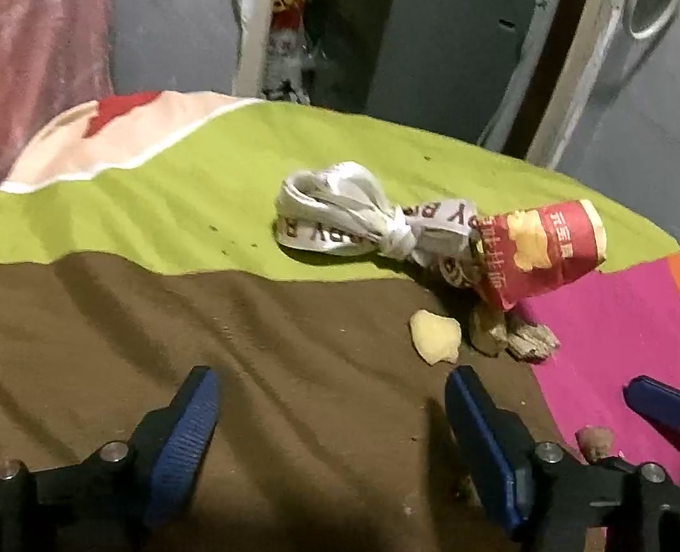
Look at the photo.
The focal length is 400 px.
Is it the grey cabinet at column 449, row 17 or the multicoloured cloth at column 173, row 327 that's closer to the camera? multicoloured cloth
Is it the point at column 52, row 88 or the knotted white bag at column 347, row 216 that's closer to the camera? knotted white bag at column 347, row 216
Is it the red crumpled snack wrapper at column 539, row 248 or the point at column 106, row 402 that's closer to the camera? point at column 106, row 402
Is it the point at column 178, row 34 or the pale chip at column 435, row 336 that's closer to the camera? pale chip at column 435, row 336
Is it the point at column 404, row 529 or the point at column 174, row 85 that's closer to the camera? point at column 404, row 529
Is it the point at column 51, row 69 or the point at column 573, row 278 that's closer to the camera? point at column 573, row 278
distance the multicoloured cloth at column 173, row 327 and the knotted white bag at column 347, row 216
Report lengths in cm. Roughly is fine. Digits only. 8
